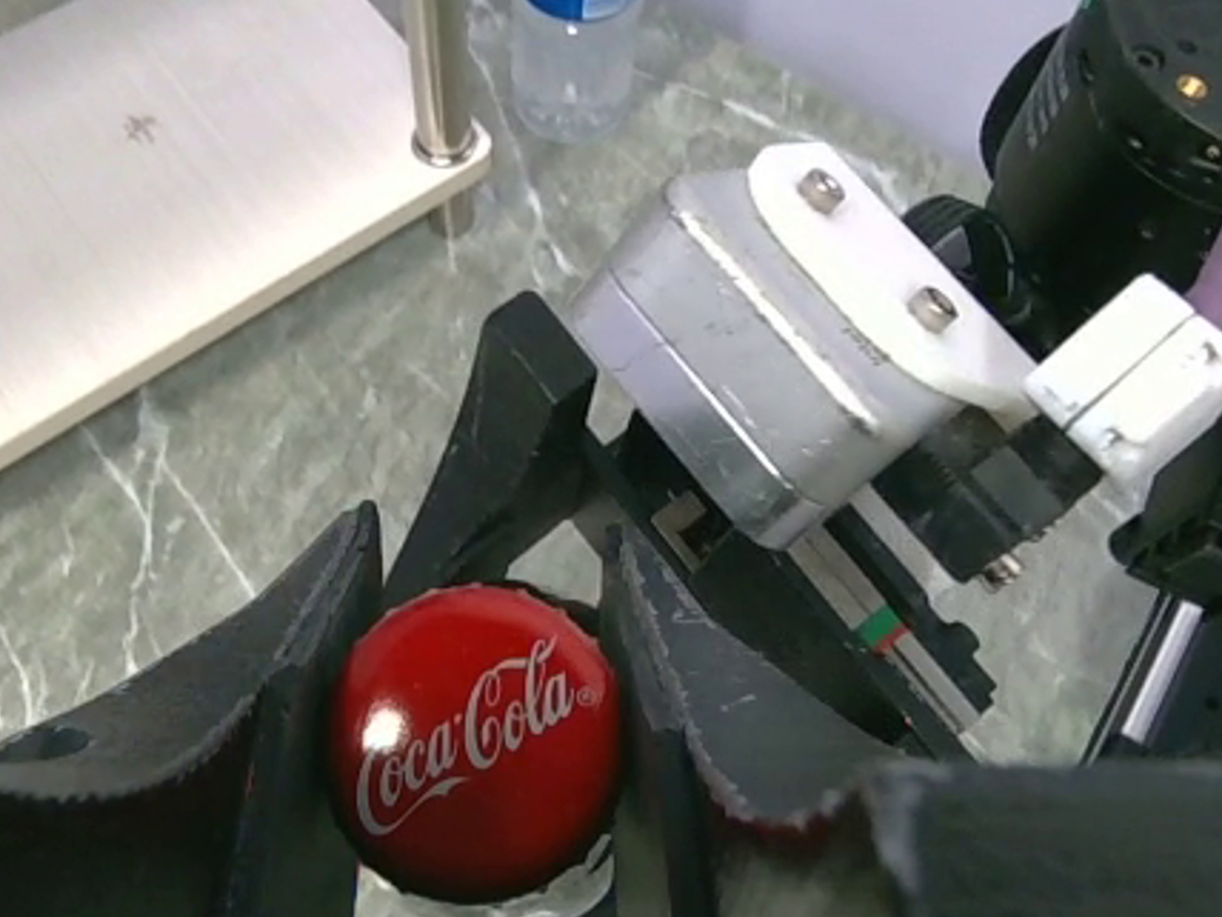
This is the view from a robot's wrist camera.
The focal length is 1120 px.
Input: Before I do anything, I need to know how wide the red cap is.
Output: 1.0 in.
